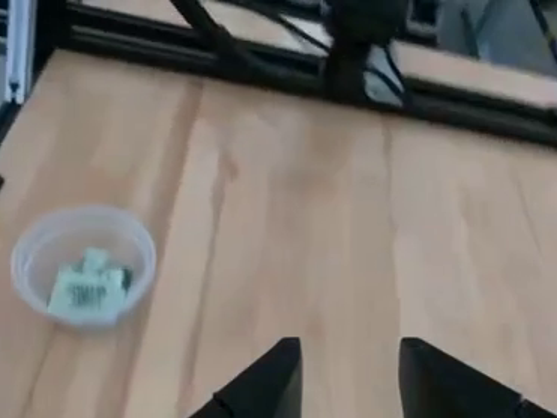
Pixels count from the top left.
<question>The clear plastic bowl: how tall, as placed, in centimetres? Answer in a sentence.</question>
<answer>It stands 3.6 centimetres high.</answer>
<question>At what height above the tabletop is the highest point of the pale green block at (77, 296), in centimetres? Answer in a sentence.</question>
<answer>Its top is 1.6 centimetres up.</answer>
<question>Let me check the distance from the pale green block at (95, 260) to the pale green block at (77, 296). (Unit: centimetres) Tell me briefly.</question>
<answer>Somewhere around 3.9 centimetres.</answer>
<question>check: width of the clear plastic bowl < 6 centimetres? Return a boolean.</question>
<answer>false</answer>
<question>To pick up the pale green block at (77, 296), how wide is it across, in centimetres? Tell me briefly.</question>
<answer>Looks like 5.8 centimetres.</answer>
